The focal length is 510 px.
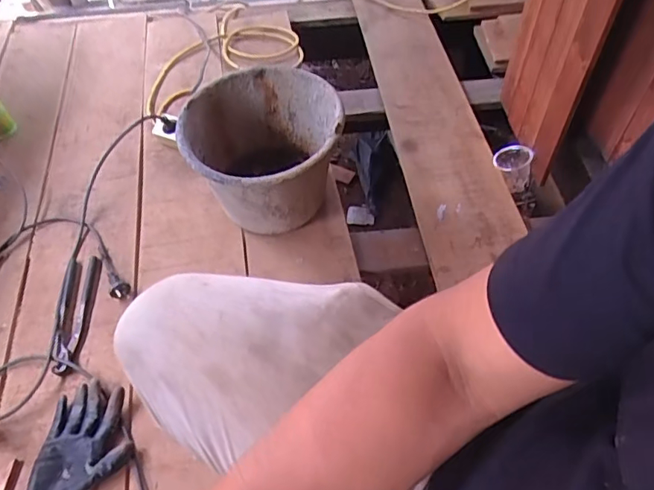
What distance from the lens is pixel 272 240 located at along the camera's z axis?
918 mm

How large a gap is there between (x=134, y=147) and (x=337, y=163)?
3.396 feet

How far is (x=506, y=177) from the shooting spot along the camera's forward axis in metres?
0.973

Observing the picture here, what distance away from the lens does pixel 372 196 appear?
5.998ft

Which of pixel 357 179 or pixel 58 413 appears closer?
pixel 58 413

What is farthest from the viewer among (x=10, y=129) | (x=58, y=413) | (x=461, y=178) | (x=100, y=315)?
(x=10, y=129)

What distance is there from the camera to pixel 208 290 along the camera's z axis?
0.450 metres

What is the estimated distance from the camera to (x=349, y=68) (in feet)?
6.963

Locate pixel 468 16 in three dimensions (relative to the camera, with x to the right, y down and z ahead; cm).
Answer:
(33.4, -54.0, 120.5)

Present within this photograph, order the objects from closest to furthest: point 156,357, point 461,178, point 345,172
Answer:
point 156,357, point 461,178, point 345,172

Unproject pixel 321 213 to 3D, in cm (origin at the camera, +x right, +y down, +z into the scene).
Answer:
(-1.1, -6.0, 95.8)

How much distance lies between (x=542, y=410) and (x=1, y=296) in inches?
36.07

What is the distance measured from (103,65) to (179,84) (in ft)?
0.833

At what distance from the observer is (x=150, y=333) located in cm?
43.0

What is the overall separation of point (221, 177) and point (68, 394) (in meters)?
0.405

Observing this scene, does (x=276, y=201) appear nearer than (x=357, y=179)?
Yes

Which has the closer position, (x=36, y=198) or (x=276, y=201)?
(x=276, y=201)

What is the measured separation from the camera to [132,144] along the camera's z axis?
1.126m

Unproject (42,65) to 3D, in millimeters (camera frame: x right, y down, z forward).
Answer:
(-740, -466, 1326)

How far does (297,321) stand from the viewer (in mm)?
423

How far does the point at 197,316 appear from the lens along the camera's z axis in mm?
429

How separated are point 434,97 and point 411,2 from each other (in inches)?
13.17

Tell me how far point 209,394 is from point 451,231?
2.024ft
